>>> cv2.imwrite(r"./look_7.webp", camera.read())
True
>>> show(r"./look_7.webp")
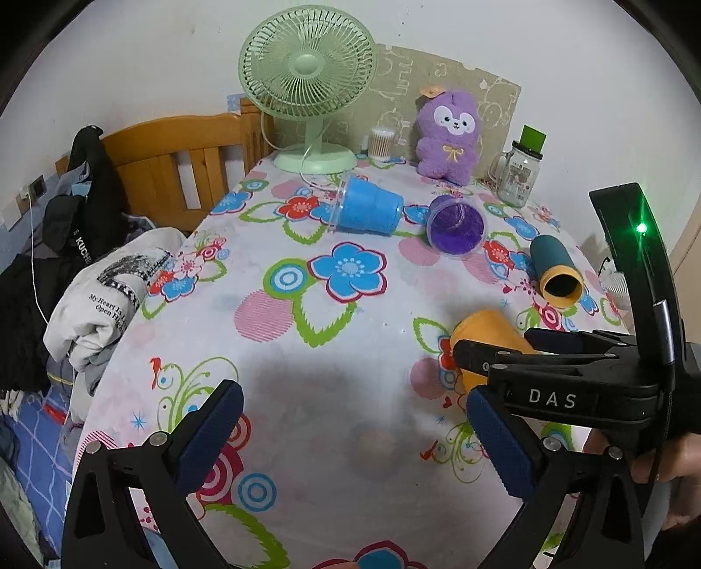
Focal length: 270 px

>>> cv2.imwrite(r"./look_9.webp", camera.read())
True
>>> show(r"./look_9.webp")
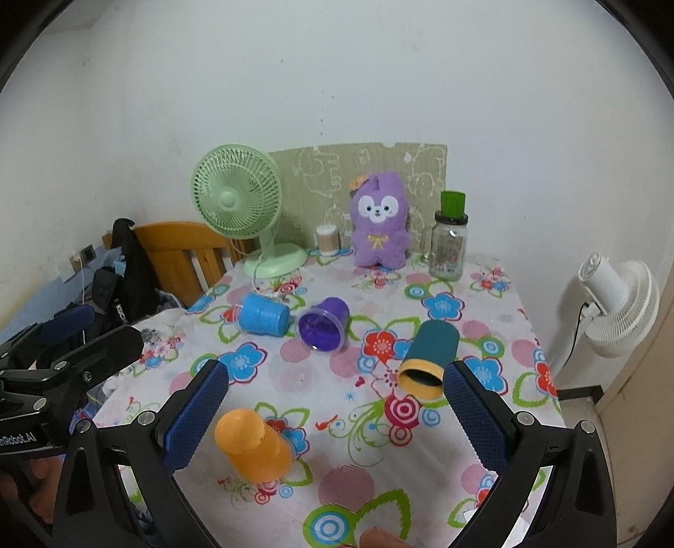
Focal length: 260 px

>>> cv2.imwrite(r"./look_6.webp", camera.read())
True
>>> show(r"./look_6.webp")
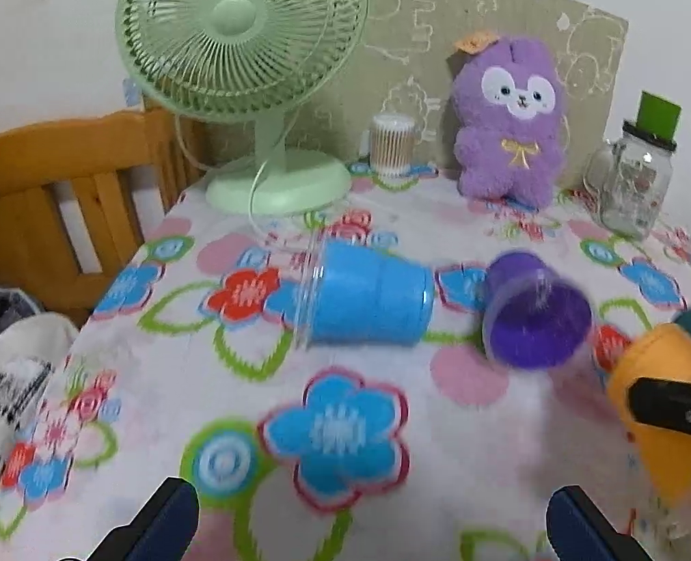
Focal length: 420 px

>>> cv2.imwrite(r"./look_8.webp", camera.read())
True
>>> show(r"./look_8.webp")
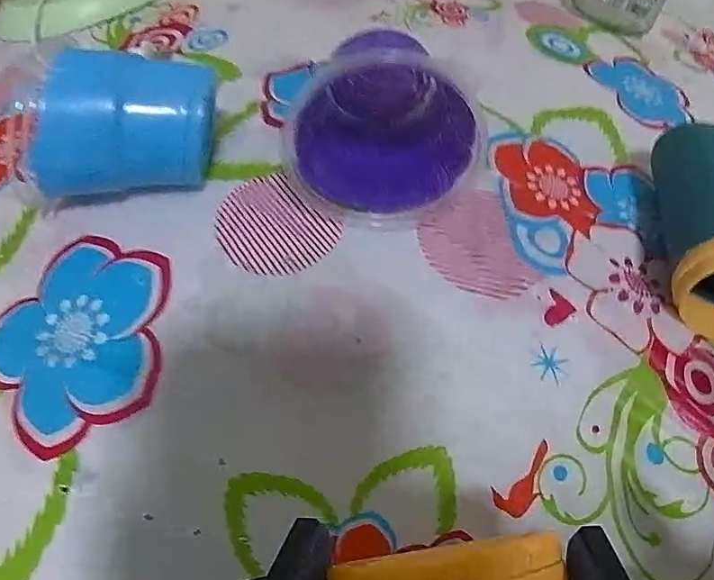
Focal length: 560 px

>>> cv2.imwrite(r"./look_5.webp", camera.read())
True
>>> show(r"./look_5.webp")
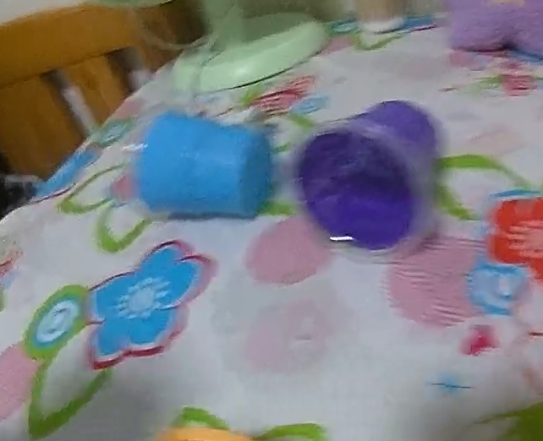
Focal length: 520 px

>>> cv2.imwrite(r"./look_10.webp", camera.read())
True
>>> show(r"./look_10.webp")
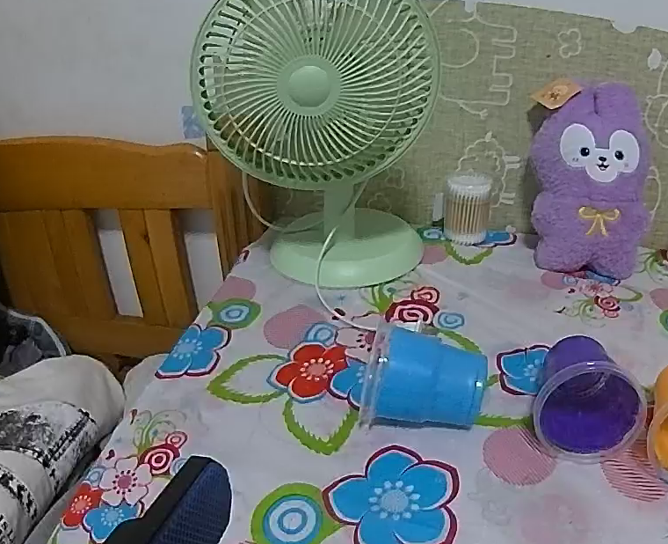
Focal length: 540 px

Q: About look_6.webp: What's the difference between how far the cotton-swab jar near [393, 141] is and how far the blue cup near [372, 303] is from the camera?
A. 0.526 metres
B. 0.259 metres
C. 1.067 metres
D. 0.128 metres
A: B.
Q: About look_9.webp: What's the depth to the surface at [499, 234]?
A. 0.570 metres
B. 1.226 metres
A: A.
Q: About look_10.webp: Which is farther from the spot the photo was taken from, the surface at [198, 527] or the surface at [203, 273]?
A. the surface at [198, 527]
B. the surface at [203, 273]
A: B.
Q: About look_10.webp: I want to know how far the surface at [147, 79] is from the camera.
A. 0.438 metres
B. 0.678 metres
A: B.
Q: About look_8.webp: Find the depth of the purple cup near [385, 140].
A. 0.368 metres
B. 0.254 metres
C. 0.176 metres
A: B.
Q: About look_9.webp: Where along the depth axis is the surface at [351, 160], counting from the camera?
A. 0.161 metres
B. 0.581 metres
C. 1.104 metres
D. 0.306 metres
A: B.
